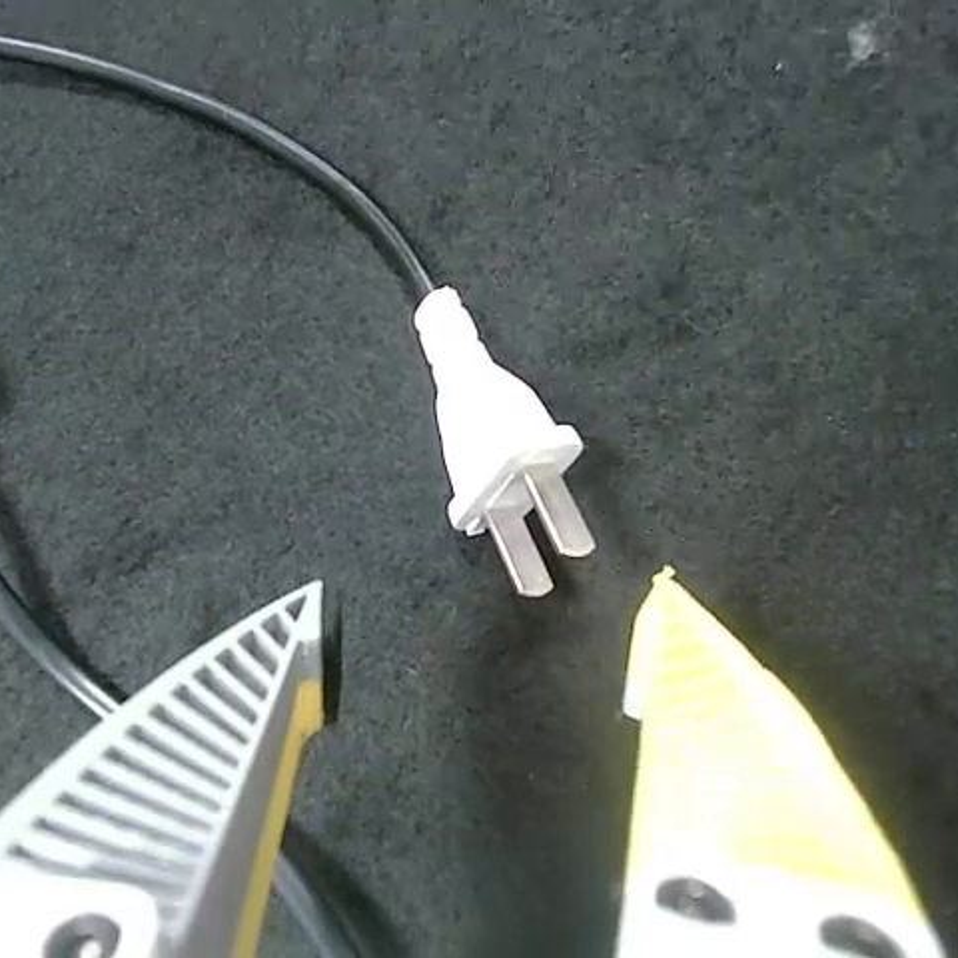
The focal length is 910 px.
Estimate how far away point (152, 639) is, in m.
0.162
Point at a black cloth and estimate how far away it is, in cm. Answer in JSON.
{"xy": [737, 224], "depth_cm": 15.4}
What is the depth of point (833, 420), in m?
0.143
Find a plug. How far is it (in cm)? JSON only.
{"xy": [505, 450], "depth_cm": 13.6}
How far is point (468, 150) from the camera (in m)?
0.170
